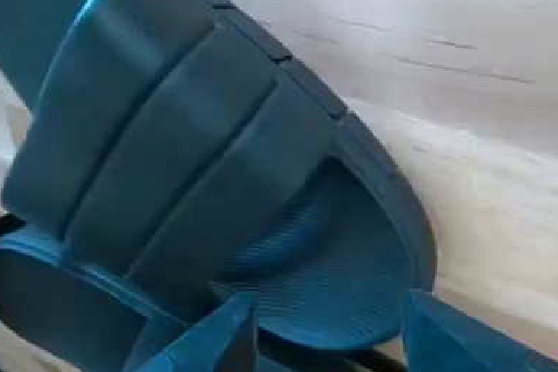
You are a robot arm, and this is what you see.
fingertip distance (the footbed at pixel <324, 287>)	0.057 meters
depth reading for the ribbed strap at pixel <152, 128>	0.135 meters
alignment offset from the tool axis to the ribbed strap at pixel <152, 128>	0.051 meters to the left and 0.036 meters up
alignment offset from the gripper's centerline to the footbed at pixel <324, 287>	0.001 meters to the right and 0.022 meters down
